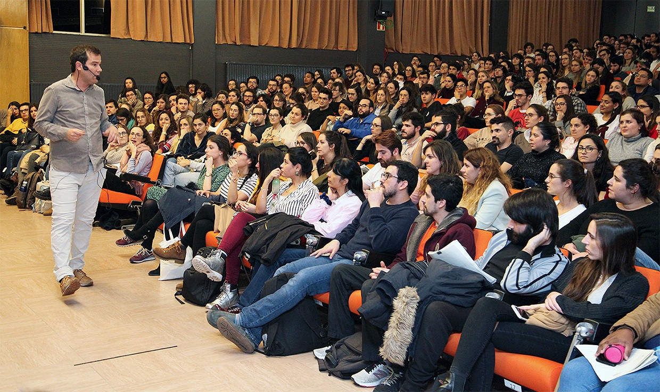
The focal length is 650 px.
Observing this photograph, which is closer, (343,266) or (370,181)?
(343,266)

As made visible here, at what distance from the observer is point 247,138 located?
22.4 feet

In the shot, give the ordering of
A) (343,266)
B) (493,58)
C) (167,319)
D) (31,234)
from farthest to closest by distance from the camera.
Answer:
(493,58)
(31,234)
(167,319)
(343,266)

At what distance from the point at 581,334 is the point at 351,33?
1084 centimetres

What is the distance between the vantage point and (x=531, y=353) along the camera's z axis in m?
2.44

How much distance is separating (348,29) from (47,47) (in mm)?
5351

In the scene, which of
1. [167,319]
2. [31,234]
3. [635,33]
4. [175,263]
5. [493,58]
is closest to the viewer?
[167,319]

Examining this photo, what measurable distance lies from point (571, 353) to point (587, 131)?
9.26 feet

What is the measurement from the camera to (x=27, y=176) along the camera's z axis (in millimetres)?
7094

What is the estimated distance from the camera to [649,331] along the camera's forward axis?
2.30 meters

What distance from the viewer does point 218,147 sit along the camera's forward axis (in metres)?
4.92

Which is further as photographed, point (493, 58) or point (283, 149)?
point (493, 58)

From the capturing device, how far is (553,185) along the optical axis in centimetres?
324

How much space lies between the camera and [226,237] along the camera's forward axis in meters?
3.86

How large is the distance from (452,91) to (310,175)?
4.92 meters

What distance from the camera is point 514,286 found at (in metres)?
2.66

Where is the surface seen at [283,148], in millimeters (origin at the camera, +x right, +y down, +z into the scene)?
(-413, -418, 5805)

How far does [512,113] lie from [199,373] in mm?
4627

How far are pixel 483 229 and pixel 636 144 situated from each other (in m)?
2.04

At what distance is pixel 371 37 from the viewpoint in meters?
12.6

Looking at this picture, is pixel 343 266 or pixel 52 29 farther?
pixel 52 29

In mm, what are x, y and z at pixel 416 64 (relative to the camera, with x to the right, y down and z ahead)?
(1450, -2200, 10977)

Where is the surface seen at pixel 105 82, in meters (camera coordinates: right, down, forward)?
(-3.71, -1.87, 10.82)
